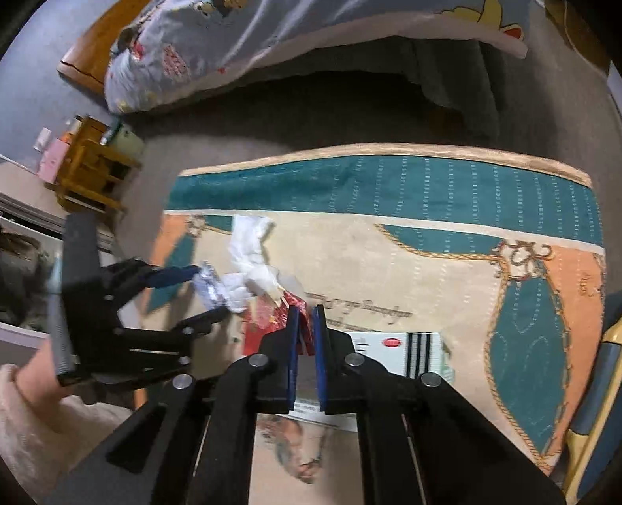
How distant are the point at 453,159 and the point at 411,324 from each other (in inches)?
5.10

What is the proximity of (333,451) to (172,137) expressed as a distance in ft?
4.21

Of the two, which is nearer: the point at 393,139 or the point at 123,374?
the point at 123,374

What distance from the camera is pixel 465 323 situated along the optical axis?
13.1 centimetres

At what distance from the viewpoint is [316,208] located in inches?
7.99

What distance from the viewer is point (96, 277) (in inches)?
6.44

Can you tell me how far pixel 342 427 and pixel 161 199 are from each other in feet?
3.19

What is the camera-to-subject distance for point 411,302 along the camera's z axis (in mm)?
152

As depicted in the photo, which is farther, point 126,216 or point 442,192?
point 126,216

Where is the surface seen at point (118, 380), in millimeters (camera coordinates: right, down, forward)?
(-136, 90, 113)

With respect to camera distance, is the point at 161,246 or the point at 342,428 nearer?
the point at 342,428

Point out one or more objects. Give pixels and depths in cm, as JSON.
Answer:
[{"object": "flat white box", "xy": [404, 348], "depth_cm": 12.8}]

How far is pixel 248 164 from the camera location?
0.817 ft

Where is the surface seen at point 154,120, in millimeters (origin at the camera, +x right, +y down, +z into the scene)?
(-1068, -913, 1232)

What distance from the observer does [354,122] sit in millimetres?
495

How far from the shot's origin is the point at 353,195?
7.49 inches

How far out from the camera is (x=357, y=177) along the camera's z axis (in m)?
0.19

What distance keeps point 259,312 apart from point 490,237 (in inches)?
7.03
